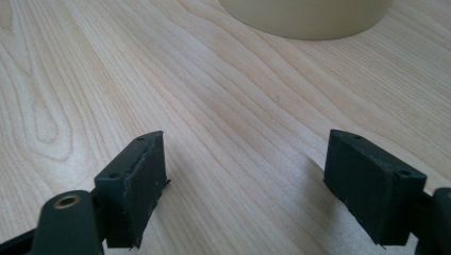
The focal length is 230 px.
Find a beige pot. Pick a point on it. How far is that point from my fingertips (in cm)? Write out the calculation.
Where the fingertips would meet: at (243, 140), depth ≈ 11.2 cm
Beige pot: at (305, 19), depth ≈ 13.9 cm
Forward = object depth - fingertip depth = 13.9 - 11.2 = 2.7 cm
Right of the fingertips ≈ 4.0 cm
Down from the fingertips ≈ -7.2 cm
Distance = √(forward² + right² + down²) = √(2.7² + 4.0² + (-7.2)²) = 8.7 cm
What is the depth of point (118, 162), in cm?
6.7
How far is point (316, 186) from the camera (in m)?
0.10
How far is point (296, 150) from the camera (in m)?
0.11
